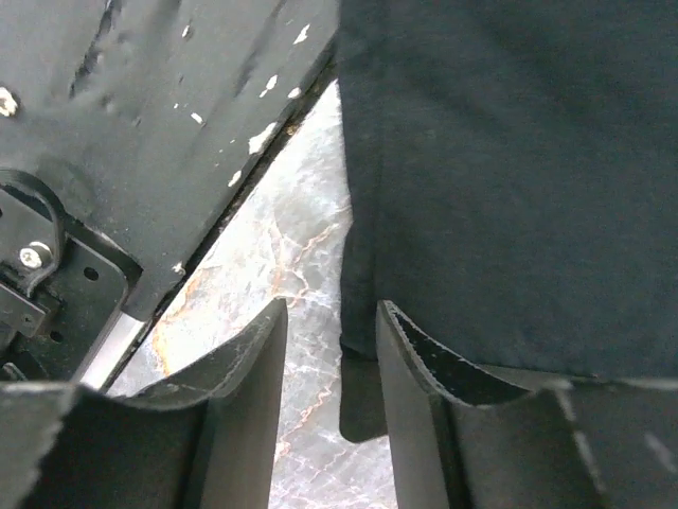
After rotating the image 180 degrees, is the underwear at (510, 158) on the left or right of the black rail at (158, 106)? left
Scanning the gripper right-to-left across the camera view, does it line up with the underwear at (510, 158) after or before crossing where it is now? before
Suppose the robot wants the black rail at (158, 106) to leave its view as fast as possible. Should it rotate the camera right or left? right
